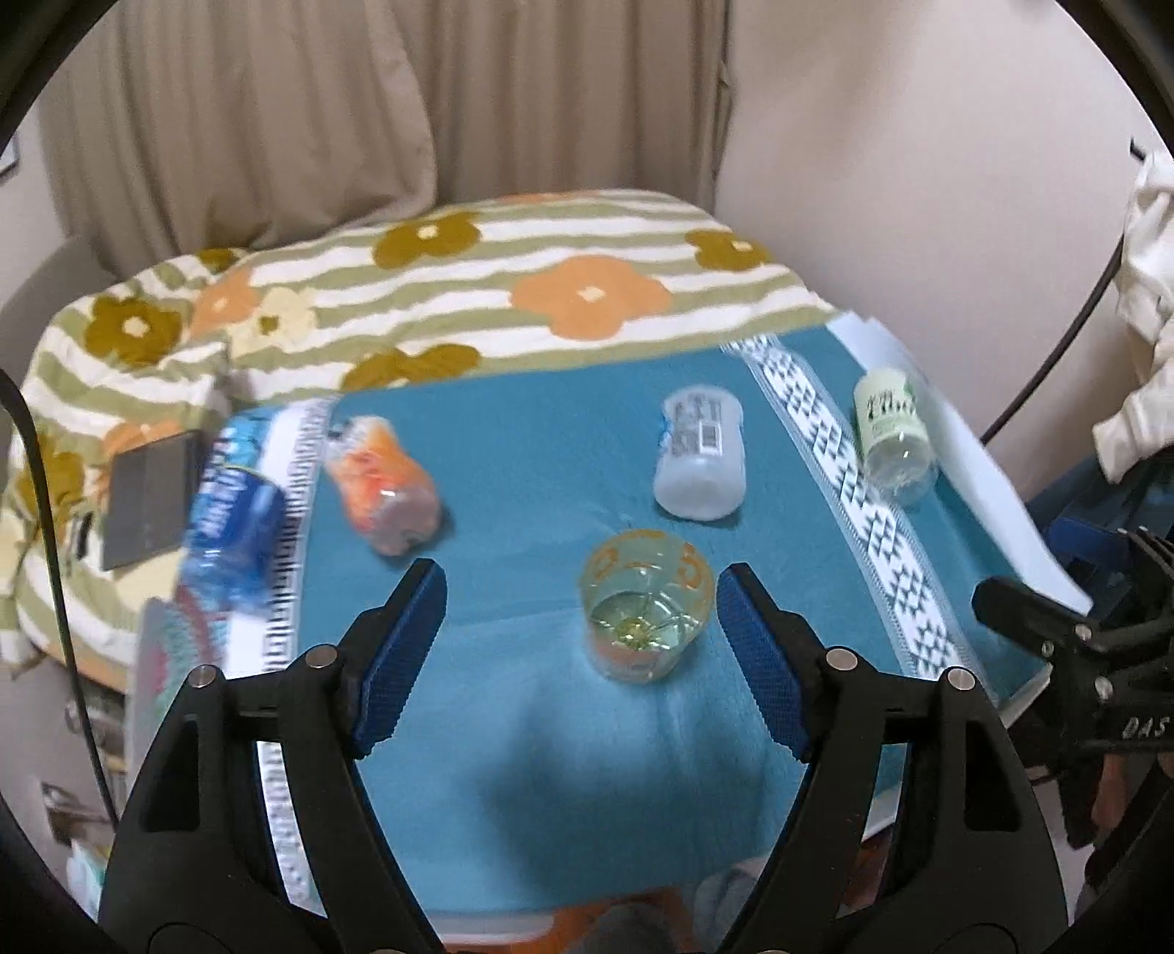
<question>Would the gripper, opening to 100 mm, be wide enough for the white bottle located at (701, 456)? Answer yes or no.</question>
<answer>yes</answer>
<question>Tell me whether the white bottle located at (701, 456) is left or right of the orange bottle located at (386, 485) in the image.</question>
<answer>right</answer>
<question>If someone slid the blue cloth located at (558, 749) over to the white bottle located at (701, 456), would it travel up or down in the frame?</question>
<answer>up</answer>
<question>Down or up in the picture: which way must the orange bottle located at (386, 485) go to end up at the blue cloth located at (558, 749)?</question>
<answer>down</answer>
